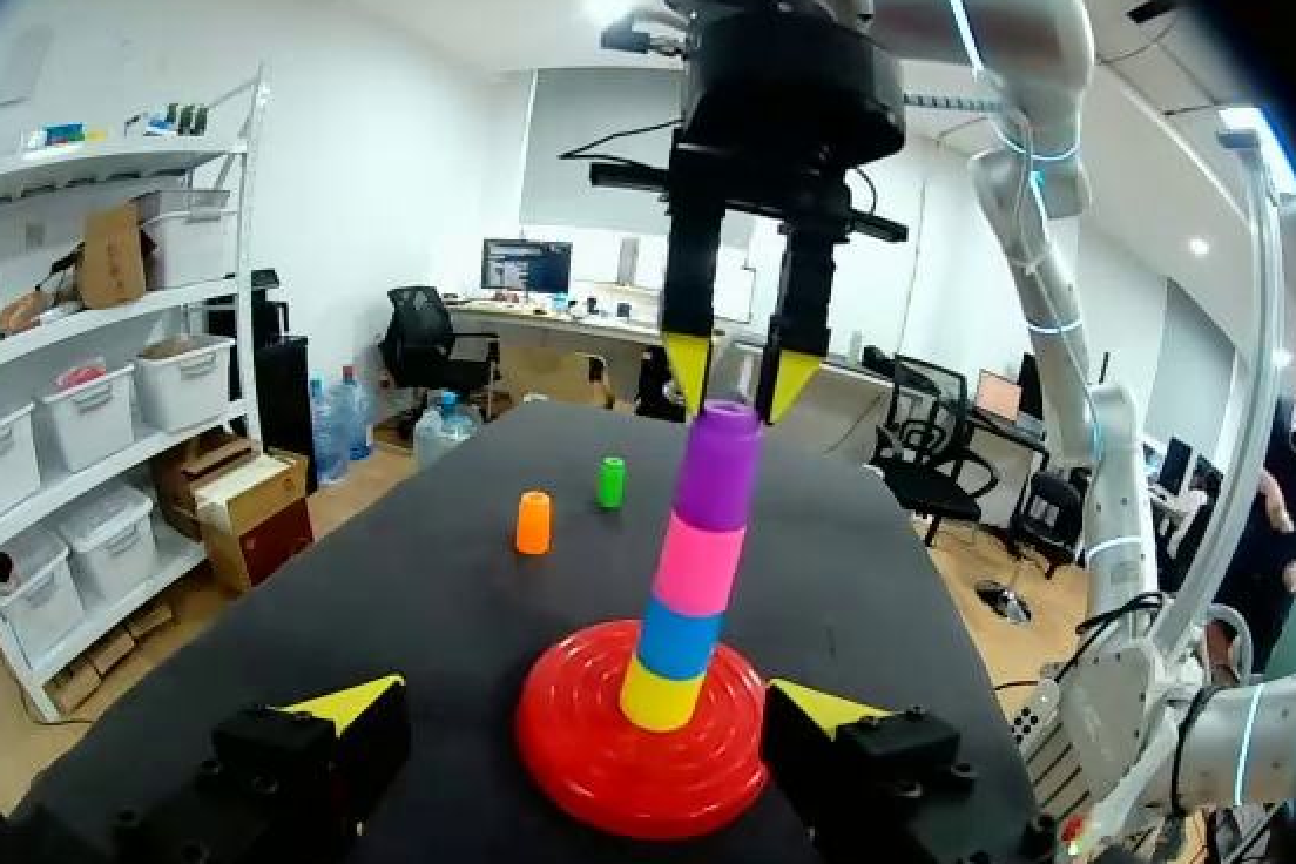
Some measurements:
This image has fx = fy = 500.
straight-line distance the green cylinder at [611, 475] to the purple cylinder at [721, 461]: 373 millimeters
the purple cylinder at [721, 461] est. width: 34 millimeters
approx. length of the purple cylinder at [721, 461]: 59 millimeters
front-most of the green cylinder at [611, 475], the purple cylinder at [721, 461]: The purple cylinder
